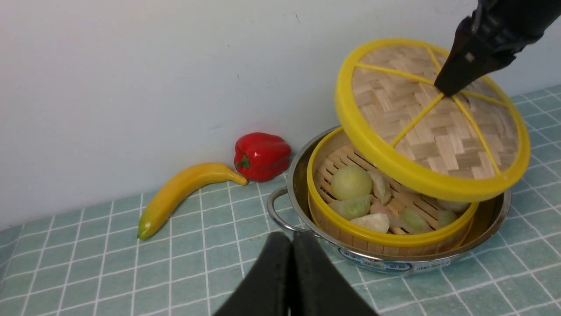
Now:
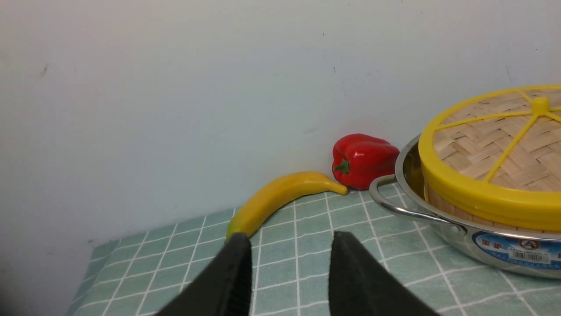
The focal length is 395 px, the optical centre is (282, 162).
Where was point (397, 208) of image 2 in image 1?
[285, 225]
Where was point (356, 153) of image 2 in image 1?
[255, 154]
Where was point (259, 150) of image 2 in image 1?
[166, 144]
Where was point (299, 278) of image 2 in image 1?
[207, 270]
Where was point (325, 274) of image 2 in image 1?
[229, 266]
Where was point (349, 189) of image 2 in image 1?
[248, 181]
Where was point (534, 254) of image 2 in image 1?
[376, 264]
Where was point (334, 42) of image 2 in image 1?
[238, 55]
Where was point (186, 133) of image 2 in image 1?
[90, 129]
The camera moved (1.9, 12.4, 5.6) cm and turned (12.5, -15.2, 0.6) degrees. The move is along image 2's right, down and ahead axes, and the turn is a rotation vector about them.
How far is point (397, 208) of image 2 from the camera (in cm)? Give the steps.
Match in image 1: (285, 225)
Lens distortion: small
With the camera's turn undone = (285, 225) rotated by (-12.5, 15.2, -0.6) degrees = (398, 323)
Shift in y = 323 - 208 = 115 px
Pixels from centre = 323 - 162 = 161 px
Depth = (focal length × move down - pixels from centre × move ahead) / shift = (395 × 12.4 - 161 × 5.6) / 115 = (4898 - 901.6) / 115 = 3996.4 / 115 = 34.8 cm
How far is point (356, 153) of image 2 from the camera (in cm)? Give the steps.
Match in image 1: (255, 154)
Lens distortion: small
With the camera's turn undone = (255, 154) rotated by (-12.5, 15.2, -0.6) degrees = (362, 242)
Shift in y = 242 - 153 = 89 px
Pixels from centre = 242 - 162 = 80 px
Depth = (focal length × move down - pixels from centre × move ahead) / shift = (395 × 12.4 - 80 × 5.6) / 89 = (4898 - 448) / 89 = 4450 / 89 = 50.0 cm
